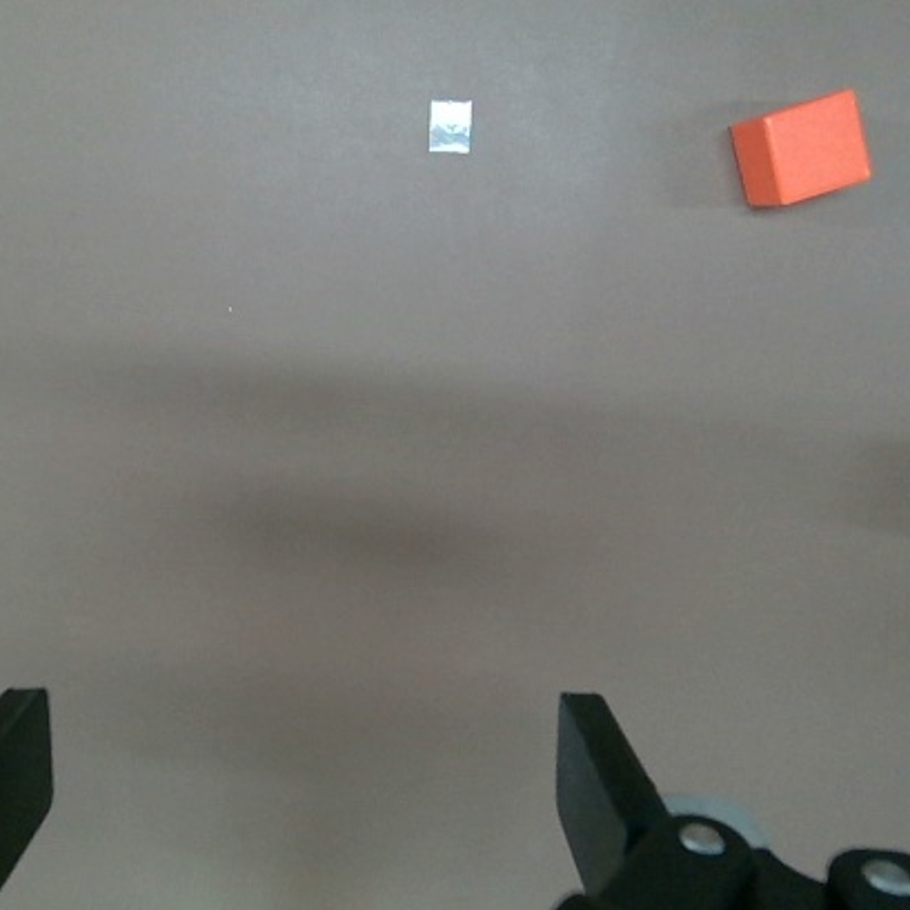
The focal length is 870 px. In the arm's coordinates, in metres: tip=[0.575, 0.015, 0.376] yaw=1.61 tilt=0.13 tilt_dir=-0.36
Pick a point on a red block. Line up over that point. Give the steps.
Red block: at (802, 152)
Spot straight below the gripper: (375, 356)
Gap right in the image ≈ 0.232 m
Gap up in the image ≈ 0.116 m
Image right, in the arm's axes = (cos(yaw), sin(yaw)) = (cos(1.61), sin(1.61)) = (-0.039, 0.999)
Image up, in the arm's axes = (-sin(yaw), cos(yaw)) = (-0.999, -0.039)
Move = gap right × image right + gap up × image up = 0.232 × (-0.039, 0.999) + 0.116 × (-0.999, -0.039) = (-0.125, 0.227) m
Target = tip + move = (0.575, 0.015) + (-0.125, 0.227) = (0.450, 0.242) m
Length of the move = √((-0.125)² + 0.227²) = 0.259 m
Lined up to begin with (within 0.02 m)? 0.259 ≥ 0.02, so no
